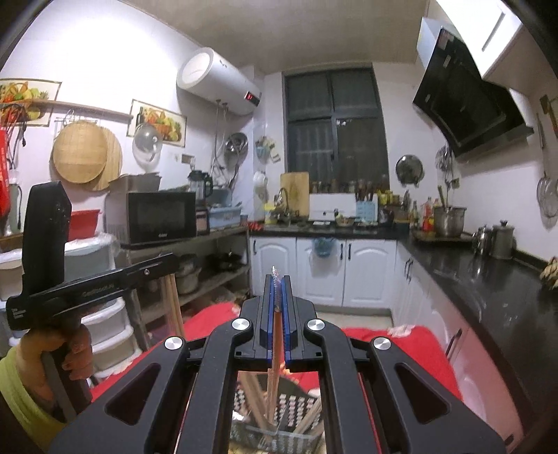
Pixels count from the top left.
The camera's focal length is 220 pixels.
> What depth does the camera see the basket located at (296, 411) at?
Depth: 0.255 meters.
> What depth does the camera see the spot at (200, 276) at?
Depth: 1.529 meters.
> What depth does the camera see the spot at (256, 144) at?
Depth: 2.174 meters.
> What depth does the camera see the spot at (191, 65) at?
Depth: 1.285 meters.
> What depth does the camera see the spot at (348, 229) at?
Depth: 1.739 meters.
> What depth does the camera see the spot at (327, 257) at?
Depth: 1.669 meters.
